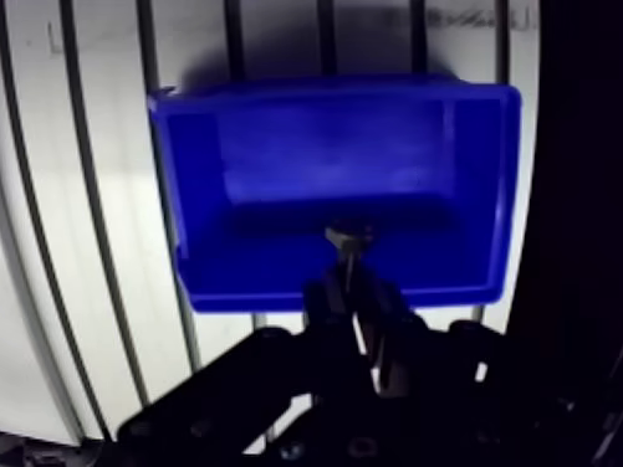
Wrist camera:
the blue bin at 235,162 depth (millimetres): 269
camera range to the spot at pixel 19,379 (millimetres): 334
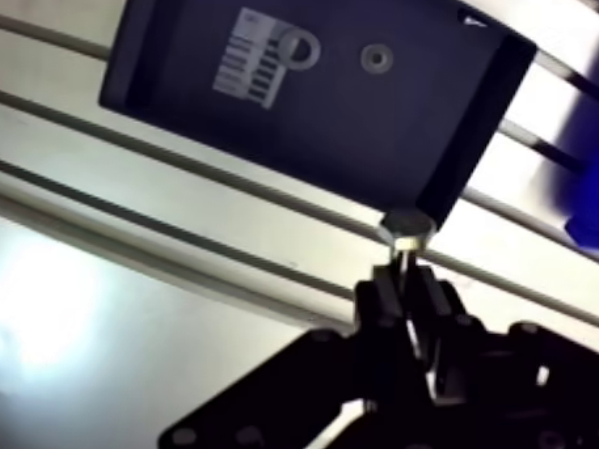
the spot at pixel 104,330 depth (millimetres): 356
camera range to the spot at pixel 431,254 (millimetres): 332
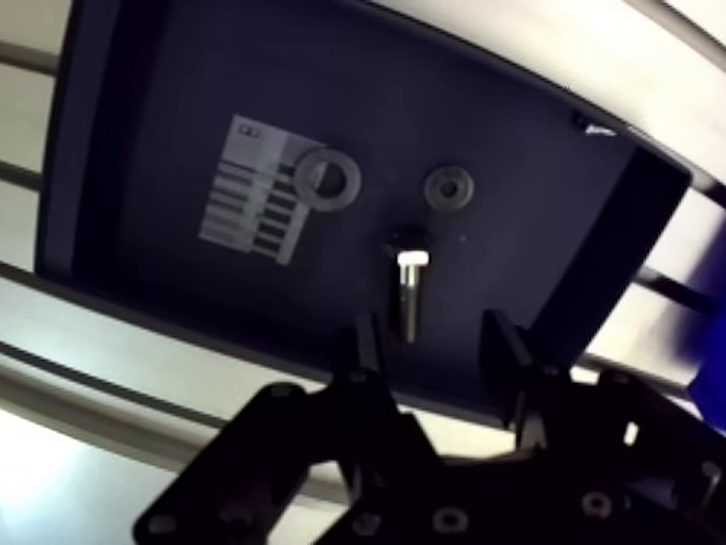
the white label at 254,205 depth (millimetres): 197
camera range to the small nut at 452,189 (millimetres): 197
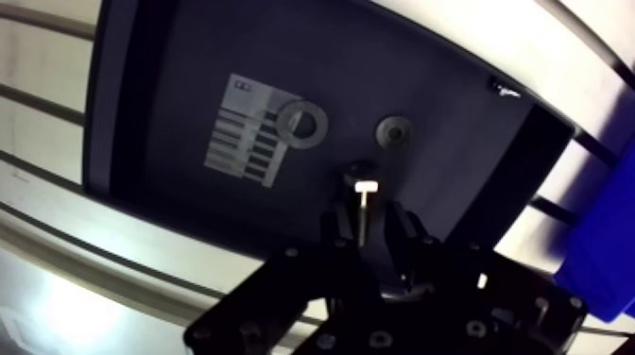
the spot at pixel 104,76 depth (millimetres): 130
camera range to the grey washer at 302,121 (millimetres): 163
